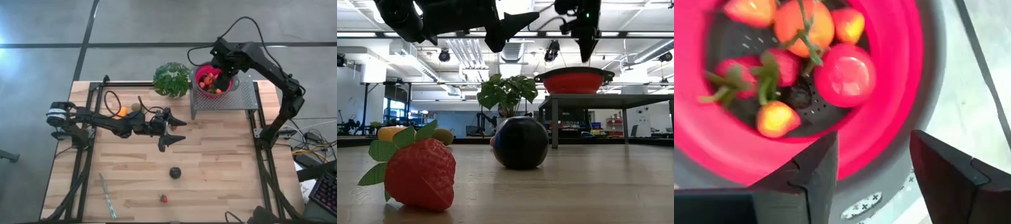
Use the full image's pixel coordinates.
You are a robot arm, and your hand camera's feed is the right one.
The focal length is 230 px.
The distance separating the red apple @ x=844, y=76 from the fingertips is 0.089 m.
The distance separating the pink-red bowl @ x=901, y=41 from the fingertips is 0.113 m.
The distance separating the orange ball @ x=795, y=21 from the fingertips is 0.110 m.
